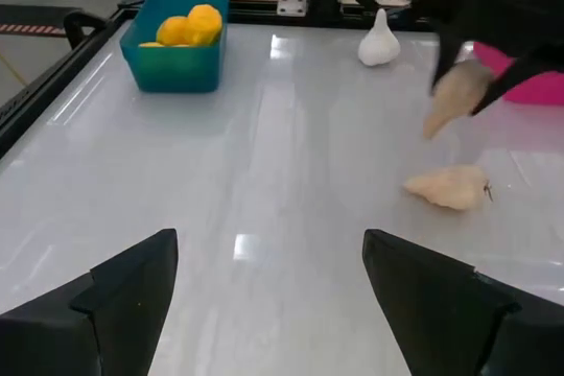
State whether the garlic bulb near (461, 88) appears left or right of the gripper.
A. left B. right
=> B.
whats the distance gripper tips -> the yellow lemon near (205, 19)
A. 40.3 cm B. 109.5 cm C. 66.5 cm
=> A.
How deep is the garlic bulb near (461, 88) relative to the fingertips, in the gripper's pointing direction?
A. 36.5 cm B. 18.8 cm
=> B.
Which way, up or down in its own camera frame, should the end effector shift to point directly at the garlic bulb near (461, 88)?
A. up B. down
=> A.
